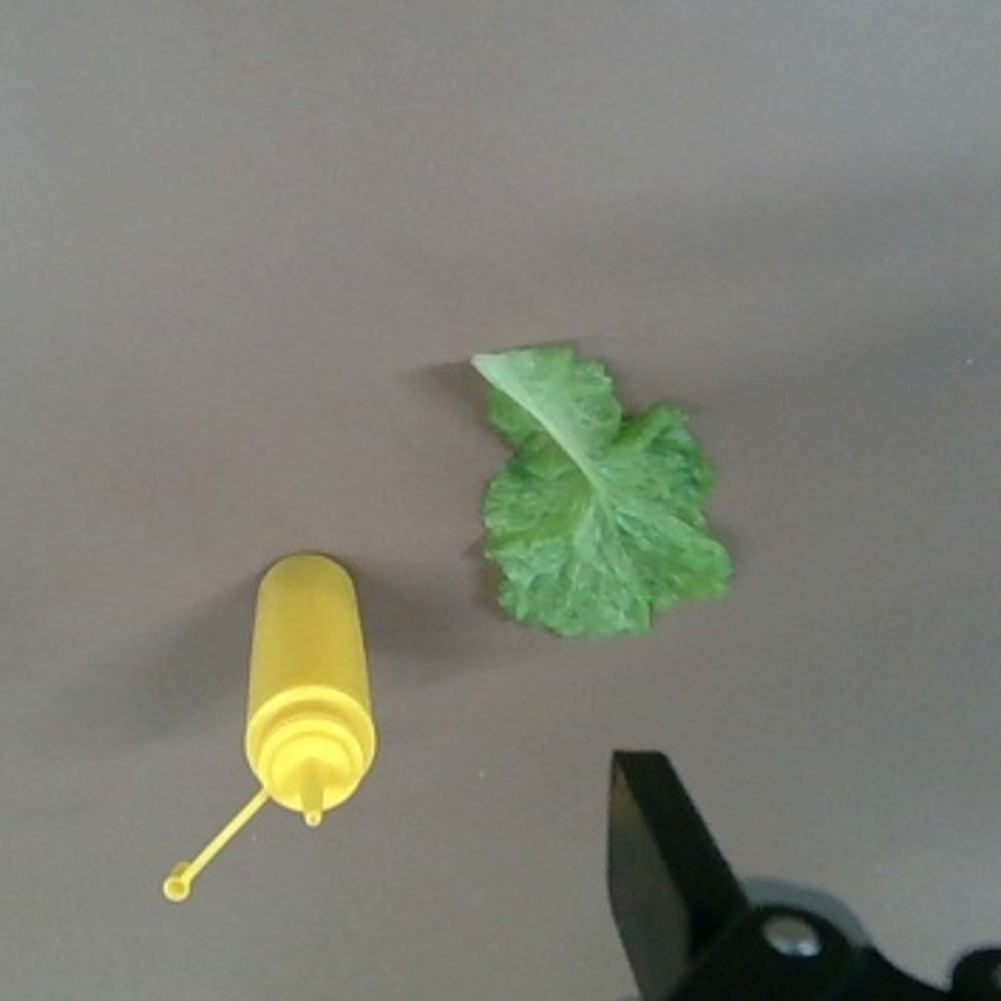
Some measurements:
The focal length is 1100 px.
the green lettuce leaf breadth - 0.109 m
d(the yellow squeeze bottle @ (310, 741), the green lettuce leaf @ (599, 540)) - 0.192 m
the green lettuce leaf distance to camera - 0.520 m
